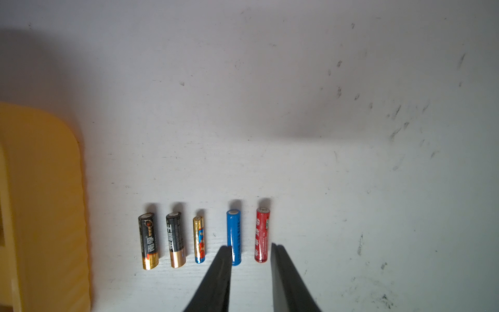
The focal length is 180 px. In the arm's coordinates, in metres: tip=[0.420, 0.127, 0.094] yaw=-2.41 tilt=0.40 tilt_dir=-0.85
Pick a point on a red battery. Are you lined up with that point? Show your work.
Red battery: at (262, 211)
Where the gripper would land: (249, 203)
Gap right in the picture ≈ 0.013 m
Gap up in the picture ≈ -0.004 m
Picture right, in the arm's axes = (cos(yaw), sin(yaw)) = (cos(-2.41), sin(-2.41)) = (-0.744, -0.668)
Picture up, in the arm's axes = (-sin(yaw), cos(yaw)) = (0.668, -0.744)
Move = gap right × picture right + gap up × picture up = 0.013 × (-0.744, -0.668) + (-0.004) × (0.668, -0.744) = (-0.012, -0.006) m
Target = tip + move = (0.420, 0.127) + (-0.012, -0.006) = (0.408, 0.121) m
Length of the move = √((-0.012)² + (-0.006)²) = 0.013 m
Lined up (within 0.02 m)? 0.013 < 0.02, so yes
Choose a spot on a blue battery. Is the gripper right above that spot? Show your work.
Blue battery: at (232, 213)
Where the gripper would land: (249, 203)
Gap right in the picture ≈ -0.015 m
Gap up in the picture ≈ -0.005 m
Picture right, in the arm's axes = (cos(yaw), sin(yaw)) = (cos(-2.41), sin(-2.41)) = (-0.744, -0.668)
Picture up, in the arm's axes = (-sin(yaw), cos(yaw)) = (0.668, -0.744)
Move = gap right × picture right + gap up × picture up = -0.015 × (-0.744, -0.668) + (-0.005) × (0.668, -0.744) = (0.008, 0.014) m
Target = tip + move = (0.420, 0.127) + (0.008, 0.014) = (0.428, 0.141) m
Length of the move = √(0.008² + 0.014²) = 0.016 m
Lined up (within 0.02 m)? 0.016 < 0.02, so yes
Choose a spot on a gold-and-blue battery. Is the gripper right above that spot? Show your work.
Gold-and-blue battery: at (198, 221)
Where the gripper would land: (249, 203)
Gap right in the picture ≈ -0.049 m
Gap up in the picture ≈ -0.014 m
Picture right, in the arm's axes = (cos(yaw), sin(yaw)) = (cos(-2.41), sin(-2.41)) = (-0.744, -0.668)
Picture up, in the arm's axes = (-sin(yaw), cos(yaw)) = (0.668, -0.744)
Move = gap right × picture right + gap up × picture up = -0.049 × (-0.744, -0.668) + (-0.014) × (0.668, -0.744) = (0.027, 0.043) m
Target = tip + move = (0.420, 0.127) + (0.027, 0.043) = (0.447, 0.170) m
Length of the move = √(0.027² + 0.043²) = 0.051 m
Lined up (within 0.02 m)? 0.051 ≥ 0.02, so no
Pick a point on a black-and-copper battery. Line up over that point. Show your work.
Black-and-copper battery: at (146, 219)
Where the gripper would land: (249, 203)
Gap right in the picture ≈ -0.096 m
Gap up in the picture ≈ -0.010 m
Picture right, in the arm's axes = (cos(yaw), sin(yaw)) = (cos(-2.41), sin(-2.41)) = (-0.744, -0.668)
Picture up, in the arm's axes = (-sin(yaw), cos(yaw)) = (0.668, -0.744)
Move = gap right × picture right + gap up × picture up = -0.096 × (-0.744, -0.668) + (-0.010) × (0.668, -0.744) = (0.065, 0.072) m
Target = tip + move = (0.420, 0.127) + (0.065, 0.072) = (0.485, 0.199) m
Length of the move = √(0.065² + 0.072²) = 0.097 m
Lined up to begin with (within 0.02 m)? 0.097 ≥ 0.02, so no
